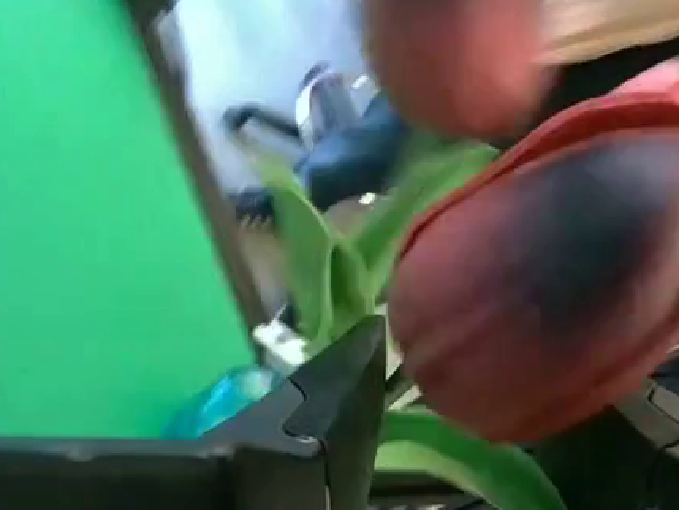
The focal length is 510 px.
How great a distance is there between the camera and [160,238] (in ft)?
1.256

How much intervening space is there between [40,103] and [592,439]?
0.399 metres

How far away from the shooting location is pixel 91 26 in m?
0.410

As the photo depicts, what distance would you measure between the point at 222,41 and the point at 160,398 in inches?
57.61

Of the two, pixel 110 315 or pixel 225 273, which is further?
pixel 225 273

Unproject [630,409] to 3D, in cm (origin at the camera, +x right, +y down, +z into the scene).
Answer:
(3.7, 2.0, 6.2)

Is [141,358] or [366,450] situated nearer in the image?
[366,450]

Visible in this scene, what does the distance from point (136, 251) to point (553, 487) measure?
0.341m

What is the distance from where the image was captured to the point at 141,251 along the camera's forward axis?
0.370 meters

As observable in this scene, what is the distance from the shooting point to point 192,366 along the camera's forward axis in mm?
363

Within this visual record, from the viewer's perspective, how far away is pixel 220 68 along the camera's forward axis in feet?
5.067

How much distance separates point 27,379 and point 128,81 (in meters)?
0.231

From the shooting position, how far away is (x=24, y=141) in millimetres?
347

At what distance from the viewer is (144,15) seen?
438mm

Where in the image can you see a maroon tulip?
(562, 268)

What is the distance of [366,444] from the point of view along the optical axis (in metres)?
0.086

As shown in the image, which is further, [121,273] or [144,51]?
[144,51]

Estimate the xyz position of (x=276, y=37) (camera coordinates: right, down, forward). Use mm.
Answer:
(-212, -739, 1757)
